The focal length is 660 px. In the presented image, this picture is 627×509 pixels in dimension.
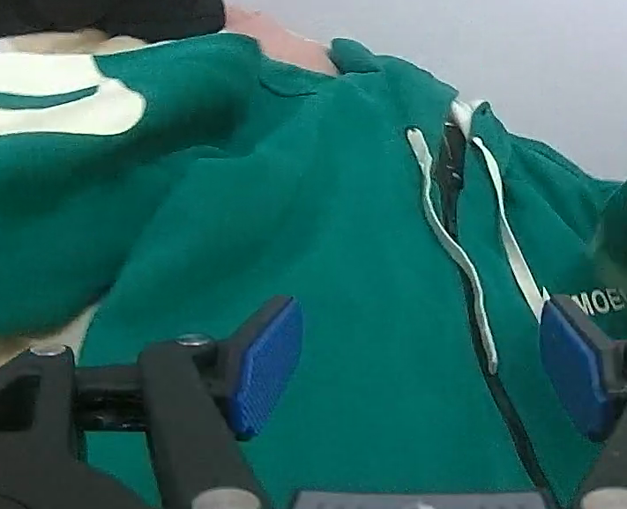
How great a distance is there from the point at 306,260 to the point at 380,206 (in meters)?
0.098

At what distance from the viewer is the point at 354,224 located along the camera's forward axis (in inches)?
16.30

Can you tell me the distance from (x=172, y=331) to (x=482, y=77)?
1520 millimetres

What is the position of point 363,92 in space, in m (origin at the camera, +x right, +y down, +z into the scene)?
(0.042, -0.138, 0.555)

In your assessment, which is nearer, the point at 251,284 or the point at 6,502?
the point at 6,502

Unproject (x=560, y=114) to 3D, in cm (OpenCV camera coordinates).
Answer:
(66.5, -37.4, 168.5)

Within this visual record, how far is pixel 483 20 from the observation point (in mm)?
1559

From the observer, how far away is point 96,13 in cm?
47.1

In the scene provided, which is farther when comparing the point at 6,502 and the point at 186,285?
the point at 186,285

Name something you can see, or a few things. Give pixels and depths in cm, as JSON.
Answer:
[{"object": "green hoodie", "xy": [337, 221], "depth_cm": 40.7}]

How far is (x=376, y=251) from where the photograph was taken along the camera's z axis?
1.326 ft

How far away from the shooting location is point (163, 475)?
0.075 m

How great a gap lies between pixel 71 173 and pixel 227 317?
99mm

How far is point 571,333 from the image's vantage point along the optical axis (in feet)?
0.396

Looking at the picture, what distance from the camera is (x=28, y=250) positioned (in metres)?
0.274

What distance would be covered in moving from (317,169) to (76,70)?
0.537ft

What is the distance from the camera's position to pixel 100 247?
31.2 centimetres

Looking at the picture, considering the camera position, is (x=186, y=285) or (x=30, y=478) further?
(x=186, y=285)
